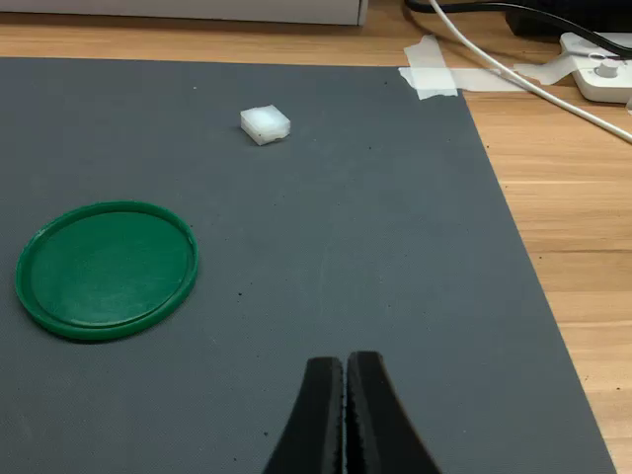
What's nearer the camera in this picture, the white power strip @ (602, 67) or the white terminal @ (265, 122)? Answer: The nearer one is the white terminal.
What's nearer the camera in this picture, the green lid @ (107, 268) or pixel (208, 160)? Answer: The nearer one is the green lid @ (107, 268).
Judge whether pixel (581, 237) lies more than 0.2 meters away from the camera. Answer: yes
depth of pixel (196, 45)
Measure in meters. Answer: That's 0.456 meters.
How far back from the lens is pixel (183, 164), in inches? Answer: Approximately 14.1 inches.
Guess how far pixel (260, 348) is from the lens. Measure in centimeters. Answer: The camera is 27.2 centimeters from pixel (260, 348).
